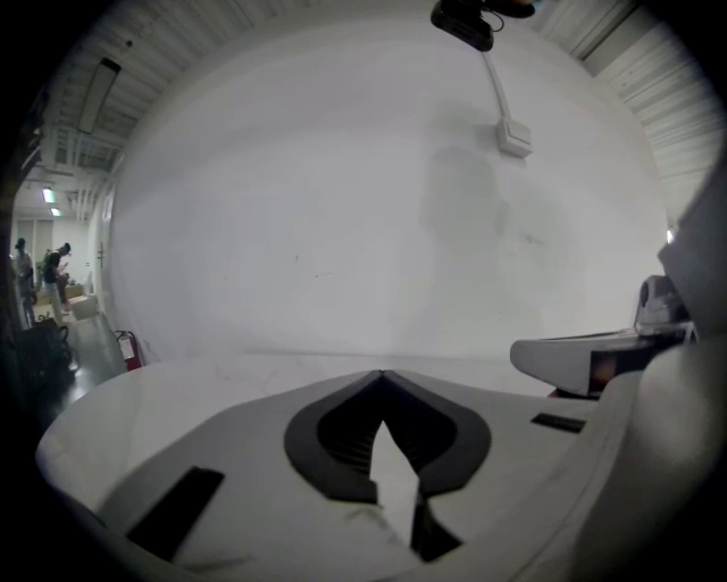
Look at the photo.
the spot at pixel 291,356 camera distance (centimetres) = 33.9
the spot at pixel 304,260 camera depth (centimetres) = 37.1
the spot at pixel 301,182 to the spot at pixel 317,288 dist (centimetres) = 25.6
distance camera to the spot at pixel 317,288 (centimetres) = 37.4
camera-to-spot at pixel 496,302 distance (centimetres) = 34.7
the spot at pixel 301,182 z-depth (centimetres) = 35.2
